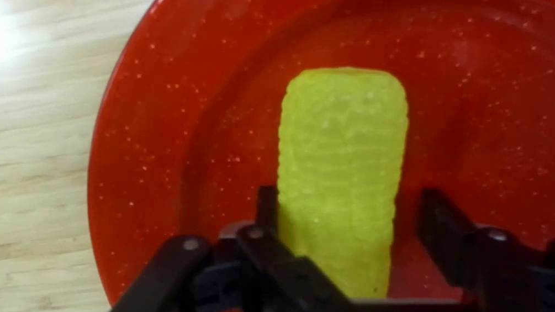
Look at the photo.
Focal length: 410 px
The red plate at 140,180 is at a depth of 160 millimetres.
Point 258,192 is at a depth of 156 millimetres.
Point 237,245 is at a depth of 121 millimetres.
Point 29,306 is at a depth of 208 millimetres.
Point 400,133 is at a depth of 133 millimetres.
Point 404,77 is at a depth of 148 millimetres.
